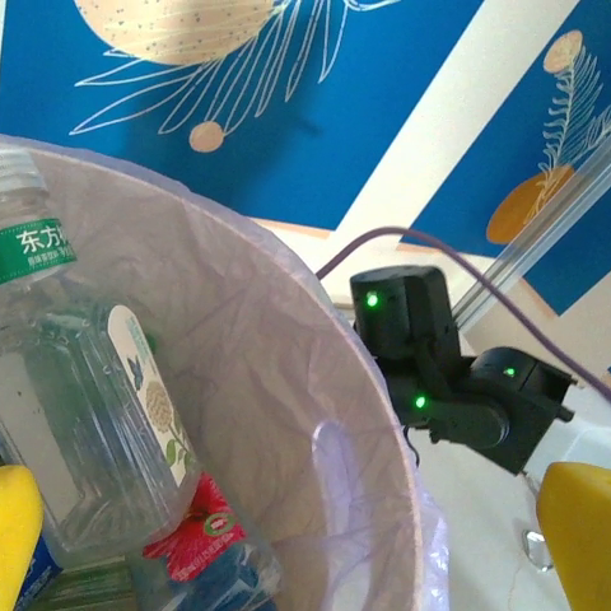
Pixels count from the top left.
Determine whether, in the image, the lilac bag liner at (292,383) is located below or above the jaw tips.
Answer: The lilac bag liner at (292,383) appears above the jaw tips in the image.
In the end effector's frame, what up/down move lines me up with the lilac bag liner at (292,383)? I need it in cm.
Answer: The gripper should go 7.0 cm down.
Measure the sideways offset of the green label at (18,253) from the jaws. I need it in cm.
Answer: Maybe 9.9 cm left.
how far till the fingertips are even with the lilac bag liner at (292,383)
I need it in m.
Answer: Around 0.137 m forward.
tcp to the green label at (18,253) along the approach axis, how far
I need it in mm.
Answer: 104 mm forward.
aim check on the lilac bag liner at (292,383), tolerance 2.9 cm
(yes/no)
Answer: no
